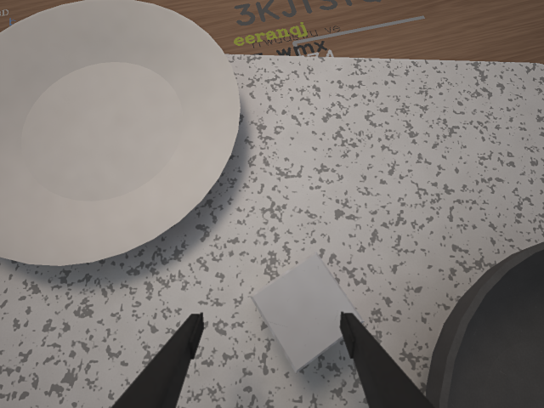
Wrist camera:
The z-distance from the camera to the block at [304, 310] is 0.127 metres.
The z-distance from the camera to the plate at [107, 128] is 0.192 metres.
The z-distance from the camera to point [48, 325] is 0.159 metres.
The z-distance from the camera to point [114, 261] is 0.170 metres.
The z-distance from the camera to point [49, 155] is 0.186 metres.
The z-distance from the camera to point [60, 130] is 0.191 metres.
From the viewpoint of this photo, point [2, 192] is 0.170 metres away.
